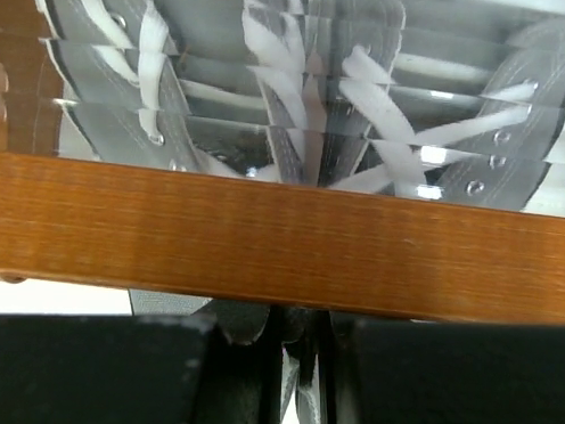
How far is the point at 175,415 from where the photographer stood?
0.124 ft

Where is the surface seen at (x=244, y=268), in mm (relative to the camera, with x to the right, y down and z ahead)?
(-7, 10, 84)

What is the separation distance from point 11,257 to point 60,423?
6.1cm

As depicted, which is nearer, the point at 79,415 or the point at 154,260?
the point at 79,415

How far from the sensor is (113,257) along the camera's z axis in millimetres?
83

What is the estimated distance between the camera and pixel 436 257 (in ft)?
0.270

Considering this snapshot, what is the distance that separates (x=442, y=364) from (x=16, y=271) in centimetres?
7.7

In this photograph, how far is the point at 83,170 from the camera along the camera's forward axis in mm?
87

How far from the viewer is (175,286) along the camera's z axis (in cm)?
8.2

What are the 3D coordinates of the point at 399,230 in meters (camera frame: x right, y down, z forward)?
(0.022, 0.004, 0.084)

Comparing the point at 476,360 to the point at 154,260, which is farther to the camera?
the point at 154,260

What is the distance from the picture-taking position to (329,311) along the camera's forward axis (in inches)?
3.39

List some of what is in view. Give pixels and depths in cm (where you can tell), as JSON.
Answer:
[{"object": "wooden slat", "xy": [309, 242], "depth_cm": 8.5}, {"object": "grey shoes", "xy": [320, 99]}]

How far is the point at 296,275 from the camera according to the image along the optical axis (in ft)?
0.276

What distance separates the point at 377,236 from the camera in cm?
8.4

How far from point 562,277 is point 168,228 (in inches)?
2.91

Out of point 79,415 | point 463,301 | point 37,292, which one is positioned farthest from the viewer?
point 37,292

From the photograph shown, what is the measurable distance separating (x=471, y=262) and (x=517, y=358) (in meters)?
0.052
